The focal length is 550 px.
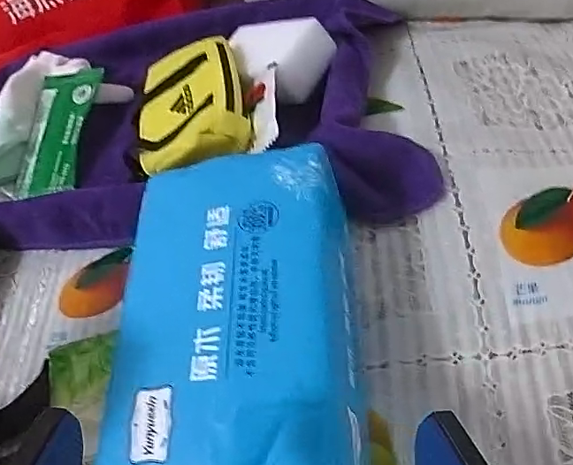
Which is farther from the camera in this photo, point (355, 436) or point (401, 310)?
point (401, 310)

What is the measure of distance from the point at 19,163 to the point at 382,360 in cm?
29.8

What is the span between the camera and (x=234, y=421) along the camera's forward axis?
16.4cm

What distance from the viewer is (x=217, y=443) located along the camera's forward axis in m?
0.161

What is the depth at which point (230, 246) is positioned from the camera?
0.690ft

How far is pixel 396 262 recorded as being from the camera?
259mm

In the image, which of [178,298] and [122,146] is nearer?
[178,298]

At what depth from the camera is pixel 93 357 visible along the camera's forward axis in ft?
0.797

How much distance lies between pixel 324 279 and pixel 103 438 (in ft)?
0.320

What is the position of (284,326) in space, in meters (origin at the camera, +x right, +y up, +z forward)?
(-0.001, -0.032, 0.182)

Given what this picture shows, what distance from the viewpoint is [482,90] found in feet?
1.074

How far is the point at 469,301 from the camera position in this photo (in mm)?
234

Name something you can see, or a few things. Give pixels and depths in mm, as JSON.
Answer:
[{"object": "white sponge", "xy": [283, 46], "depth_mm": 314}, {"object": "green sachet", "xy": [62, 134], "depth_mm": 375}, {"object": "green wipes pack", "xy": [80, 364], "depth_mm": 242}, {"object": "purple towel", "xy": [380, 170], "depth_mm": 274}, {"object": "blue tissue pack", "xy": [239, 329], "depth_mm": 185}]

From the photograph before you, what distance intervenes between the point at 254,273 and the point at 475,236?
0.393 ft

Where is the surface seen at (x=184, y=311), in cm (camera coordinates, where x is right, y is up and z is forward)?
(-3.7, -2.9, 19.7)

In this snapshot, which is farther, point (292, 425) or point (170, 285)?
point (170, 285)

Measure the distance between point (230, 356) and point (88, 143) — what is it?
27.1cm

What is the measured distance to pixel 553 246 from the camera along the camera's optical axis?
24.2 centimetres
